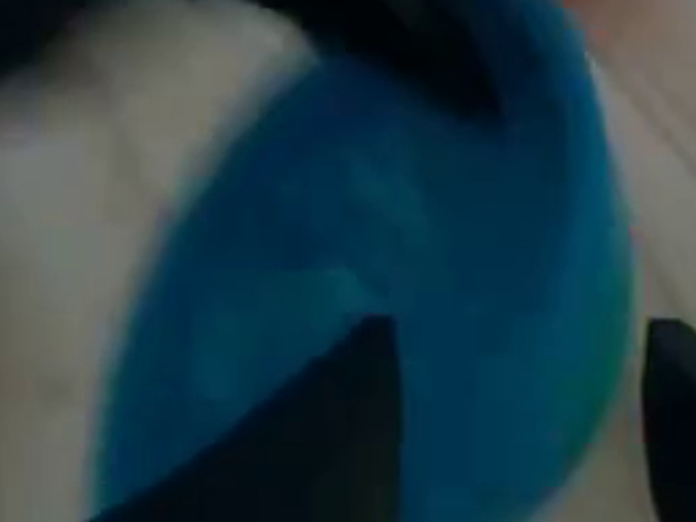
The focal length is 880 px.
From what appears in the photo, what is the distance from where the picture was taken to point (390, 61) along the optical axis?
19.9cm

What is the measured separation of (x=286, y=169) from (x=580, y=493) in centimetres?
15.8

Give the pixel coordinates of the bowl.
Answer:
(376, 303)

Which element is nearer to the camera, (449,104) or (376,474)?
(376,474)

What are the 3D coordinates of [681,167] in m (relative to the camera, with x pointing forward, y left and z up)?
(0.353, -0.138, 0.039)

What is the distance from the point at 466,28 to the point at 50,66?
338 millimetres

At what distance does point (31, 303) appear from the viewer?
1.328 feet

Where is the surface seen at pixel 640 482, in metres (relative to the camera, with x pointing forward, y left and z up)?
(0.303, -0.102, -0.077)

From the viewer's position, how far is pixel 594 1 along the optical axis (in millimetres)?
405

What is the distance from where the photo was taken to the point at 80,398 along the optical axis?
0.38 m

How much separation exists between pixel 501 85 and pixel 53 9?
1.174 feet

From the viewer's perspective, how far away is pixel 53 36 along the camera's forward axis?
48.1 centimetres

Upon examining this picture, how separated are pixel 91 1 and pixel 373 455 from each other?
0.46 m

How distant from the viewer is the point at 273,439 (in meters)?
0.07

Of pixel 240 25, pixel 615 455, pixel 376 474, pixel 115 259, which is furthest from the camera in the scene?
pixel 240 25

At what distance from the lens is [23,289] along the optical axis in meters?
0.41

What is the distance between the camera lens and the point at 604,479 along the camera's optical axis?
30.7cm
